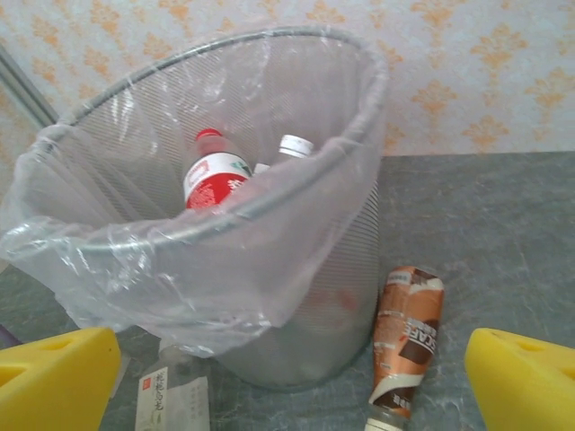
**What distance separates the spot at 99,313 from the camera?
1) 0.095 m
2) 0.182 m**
2

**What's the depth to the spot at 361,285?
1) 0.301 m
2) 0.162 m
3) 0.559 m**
1

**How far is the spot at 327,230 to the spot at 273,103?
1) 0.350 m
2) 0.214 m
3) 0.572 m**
2

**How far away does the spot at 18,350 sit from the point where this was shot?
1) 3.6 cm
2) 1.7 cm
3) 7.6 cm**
3

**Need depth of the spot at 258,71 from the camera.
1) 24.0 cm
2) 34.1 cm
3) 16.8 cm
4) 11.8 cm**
2

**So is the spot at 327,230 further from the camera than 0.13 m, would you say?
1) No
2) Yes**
2

